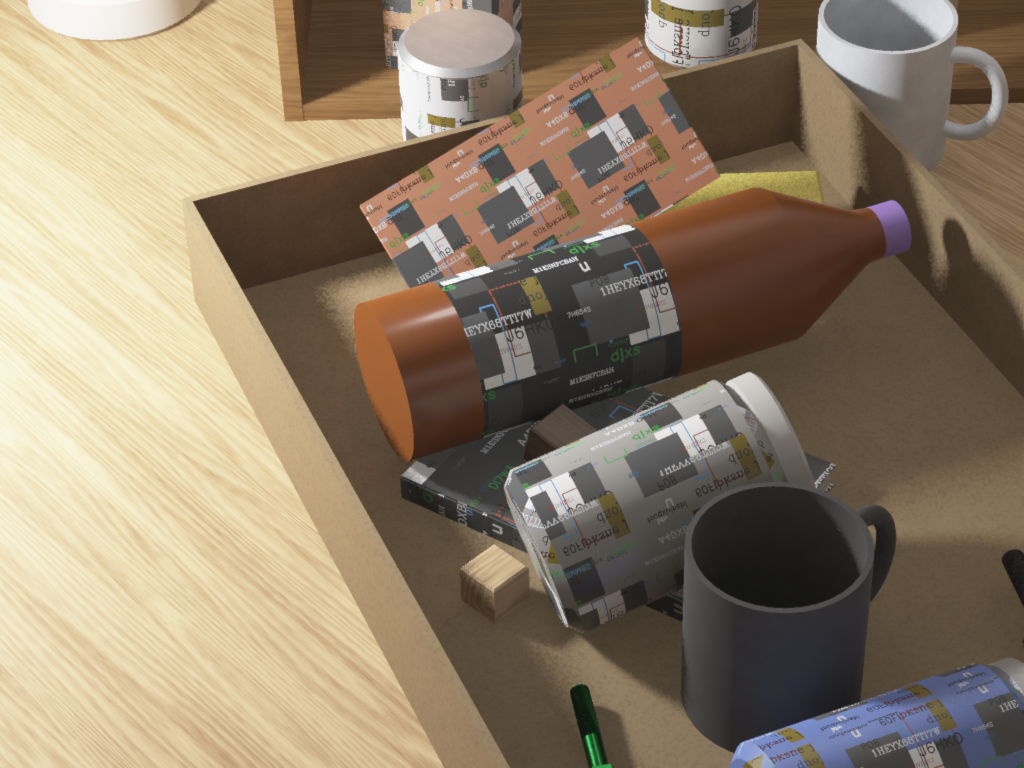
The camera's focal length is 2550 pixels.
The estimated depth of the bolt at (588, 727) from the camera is 122 centimeters.
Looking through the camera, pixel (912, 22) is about 159 centimeters away.
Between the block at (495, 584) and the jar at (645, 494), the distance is 10 centimeters.
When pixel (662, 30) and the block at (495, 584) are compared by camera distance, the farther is pixel (662, 30).
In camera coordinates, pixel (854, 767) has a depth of 112 centimeters.
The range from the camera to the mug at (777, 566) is 125 centimeters.
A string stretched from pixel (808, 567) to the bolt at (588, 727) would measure 13 centimeters.
